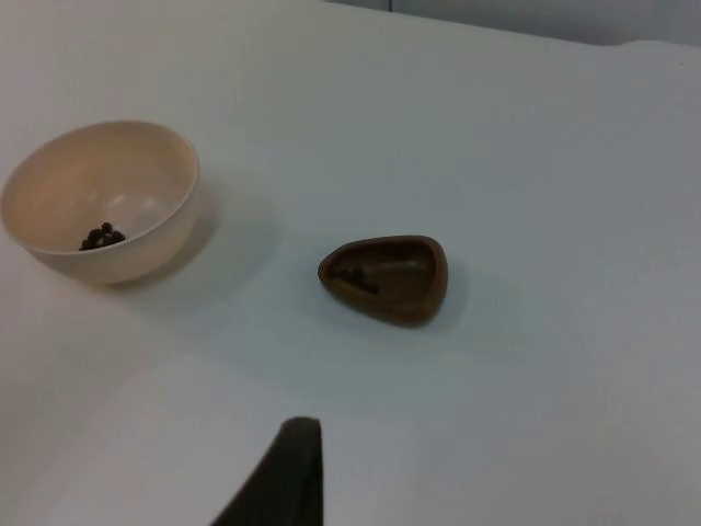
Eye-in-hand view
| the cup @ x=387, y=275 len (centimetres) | 9 |
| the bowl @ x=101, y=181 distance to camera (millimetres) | 560 |
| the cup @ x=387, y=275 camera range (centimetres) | 50 |
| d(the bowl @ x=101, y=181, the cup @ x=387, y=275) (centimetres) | 26 |
